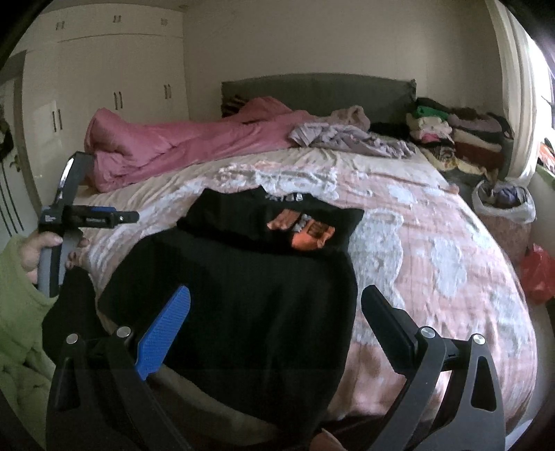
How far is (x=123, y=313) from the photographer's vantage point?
265 millimetres

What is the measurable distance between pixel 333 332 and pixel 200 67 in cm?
319.1

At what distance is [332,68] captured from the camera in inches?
68.80

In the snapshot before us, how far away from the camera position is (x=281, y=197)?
52.3 cm

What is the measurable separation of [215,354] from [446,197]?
0.759 meters

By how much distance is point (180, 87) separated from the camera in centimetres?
228.9

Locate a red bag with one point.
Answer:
(536, 278)

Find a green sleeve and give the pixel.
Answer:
(21, 312)

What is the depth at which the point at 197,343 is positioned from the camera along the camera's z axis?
0.744 ft

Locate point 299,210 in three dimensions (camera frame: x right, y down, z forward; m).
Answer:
(0.052, -0.039, 0.461)

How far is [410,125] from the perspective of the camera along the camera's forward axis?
1471 mm

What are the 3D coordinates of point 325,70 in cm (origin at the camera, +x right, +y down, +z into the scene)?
(53.2, -168.7, 178.9)

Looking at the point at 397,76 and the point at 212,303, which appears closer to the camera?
the point at 212,303

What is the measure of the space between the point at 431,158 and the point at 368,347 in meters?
1.606

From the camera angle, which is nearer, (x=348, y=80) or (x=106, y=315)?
(x=106, y=315)

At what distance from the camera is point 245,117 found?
5.738ft

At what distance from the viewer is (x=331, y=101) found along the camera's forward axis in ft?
5.727

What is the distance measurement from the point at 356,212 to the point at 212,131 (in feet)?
3.512

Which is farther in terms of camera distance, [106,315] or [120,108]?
[120,108]
